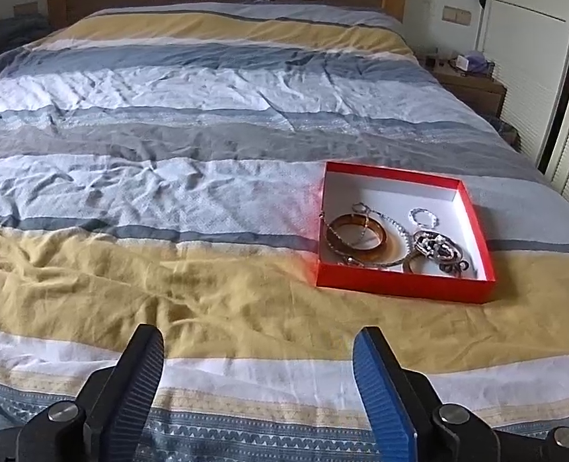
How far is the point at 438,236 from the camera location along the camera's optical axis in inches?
19.74

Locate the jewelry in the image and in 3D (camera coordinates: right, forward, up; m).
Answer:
(395,238), at (0.141, 0.506, -0.010)

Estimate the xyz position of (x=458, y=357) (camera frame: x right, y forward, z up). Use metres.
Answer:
(0.170, 0.356, -0.122)

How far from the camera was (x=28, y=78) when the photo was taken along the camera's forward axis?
3.378ft

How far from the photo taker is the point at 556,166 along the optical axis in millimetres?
1396

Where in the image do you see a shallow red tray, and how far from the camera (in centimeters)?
(402, 278), 41.3 centimeters

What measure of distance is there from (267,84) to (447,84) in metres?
1.12

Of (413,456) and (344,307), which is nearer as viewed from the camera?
(413,456)

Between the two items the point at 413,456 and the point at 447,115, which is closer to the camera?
the point at 413,456

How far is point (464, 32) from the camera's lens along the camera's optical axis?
191.6 centimetres

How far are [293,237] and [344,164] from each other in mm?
149

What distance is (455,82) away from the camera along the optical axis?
1703mm

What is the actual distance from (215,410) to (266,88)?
83.3cm

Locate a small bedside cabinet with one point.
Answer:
(471, 86)

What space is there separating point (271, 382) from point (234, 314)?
0.08m

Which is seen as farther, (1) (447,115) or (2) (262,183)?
(1) (447,115)

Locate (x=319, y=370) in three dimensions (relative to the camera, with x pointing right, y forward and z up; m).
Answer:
(0.031, 0.338, -0.120)

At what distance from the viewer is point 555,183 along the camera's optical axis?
1.41 metres

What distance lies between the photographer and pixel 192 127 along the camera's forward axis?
2.437 ft

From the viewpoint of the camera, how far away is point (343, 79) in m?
1.10

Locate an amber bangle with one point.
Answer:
(359, 235)
